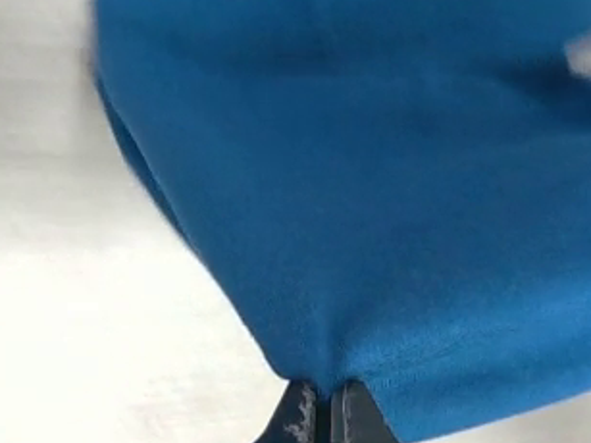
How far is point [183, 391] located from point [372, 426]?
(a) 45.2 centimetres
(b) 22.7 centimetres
b
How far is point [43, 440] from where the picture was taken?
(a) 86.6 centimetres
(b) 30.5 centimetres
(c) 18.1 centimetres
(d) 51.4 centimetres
b
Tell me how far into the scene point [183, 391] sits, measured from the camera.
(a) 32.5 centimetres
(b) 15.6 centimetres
a
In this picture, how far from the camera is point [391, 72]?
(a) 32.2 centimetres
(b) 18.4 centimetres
a
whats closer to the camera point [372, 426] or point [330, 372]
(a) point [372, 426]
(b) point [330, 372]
a
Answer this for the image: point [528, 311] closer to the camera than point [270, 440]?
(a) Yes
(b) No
b
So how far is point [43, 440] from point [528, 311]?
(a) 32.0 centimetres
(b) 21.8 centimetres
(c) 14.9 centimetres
b
